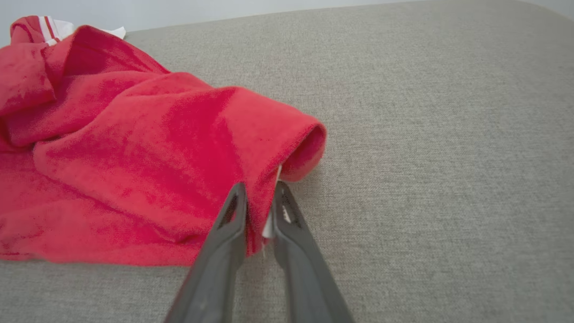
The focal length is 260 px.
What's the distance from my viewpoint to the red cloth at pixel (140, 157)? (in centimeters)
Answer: 13.7
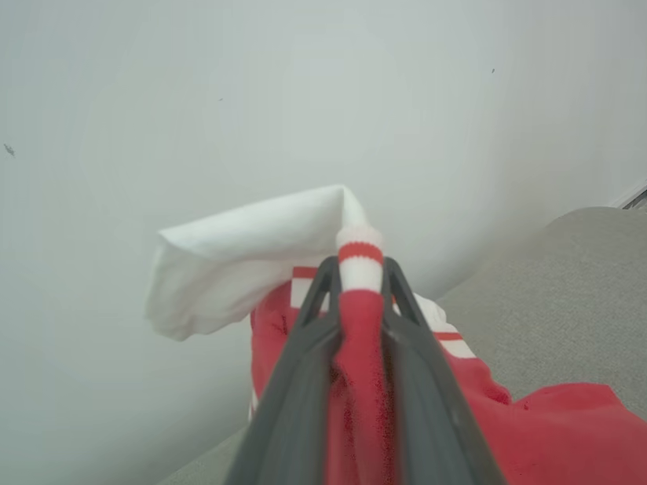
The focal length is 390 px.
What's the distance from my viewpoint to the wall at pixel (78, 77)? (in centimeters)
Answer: 30.3
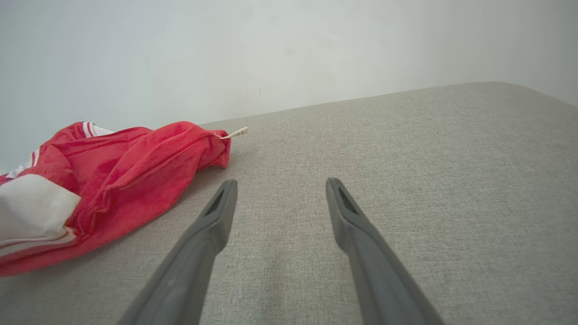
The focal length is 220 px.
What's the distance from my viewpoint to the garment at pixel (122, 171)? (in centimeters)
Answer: 20.7
